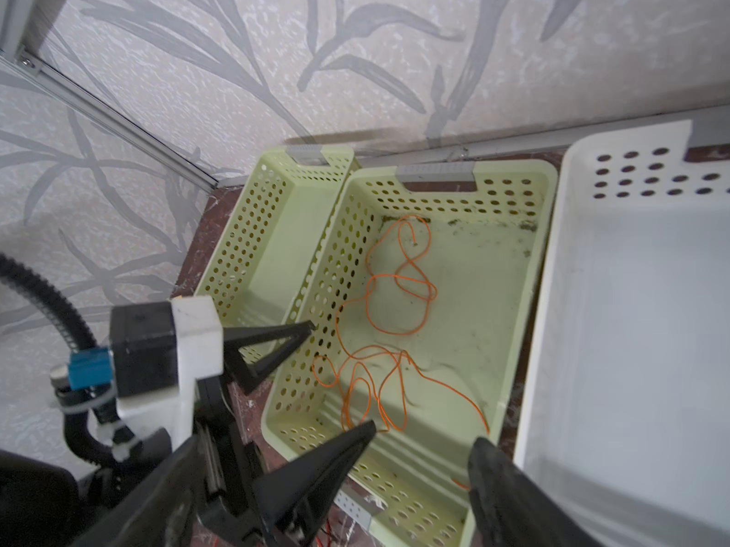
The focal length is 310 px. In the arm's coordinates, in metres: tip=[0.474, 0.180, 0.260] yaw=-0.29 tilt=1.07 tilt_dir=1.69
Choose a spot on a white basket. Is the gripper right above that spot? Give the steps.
White basket: pixel (651, 444)
Where the gripper would land: (491, 444)
Offset right in the image ≈ 0.105 m
Offset up in the image ≈ -0.001 m
Image right, in the arm's axes = (cos(yaw), sin(yaw)) = (cos(-0.29), sin(-0.29)) = (0.958, -0.286)
Image up, in the arm's axes = (-sin(yaw), cos(yaw)) = (0.286, 0.958)
Move = offset right · image right + offset up · image up = 0.105 · (0.958, -0.286) + (-0.001) · (0.286, 0.958) = (0.100, -0.031) m
Goal = tip + move = (0.474, 0.180) + (0.100, -0.031) = (0.574, 0.149) m
Length of the move = √(0.100² + (-0.031)²) = 0.105 m
Lined up (within 0.02 m)? 0.105 ≥ 0.02, so no
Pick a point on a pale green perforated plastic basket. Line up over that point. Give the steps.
Pale green perforated plastic basket: pixel (489, 226)
Where the gripper would land: (491, 444)
Offset right in the image ≈ 0.042 m
Offset up in the image ≈ 0.195 m
Image right, in the arm's axes = (cos(yaw), sin(yaw)) = (cos(-0.29), sin(-0.29)) = (0.958, -0.286)
Image up, in the arm's axes = (-sin(yaw), cos(yaw)) = (0.286, 0.958)
Move = offset right · image right + offset up · image up = 0.042 · (0.958, -0.286) + 0.195 · (0.286, 0.958) = (0.096, 0.175) m
Goal = tip + move = (0.474, 0.180) + (0.096, 0.175) = (0.570, 0.355) m
Length of the move = √(0.096² + 0.175²) = 0.200 m
Lined up before moving (within 0.02 m)? 0.200 ≥ 0.02, so no
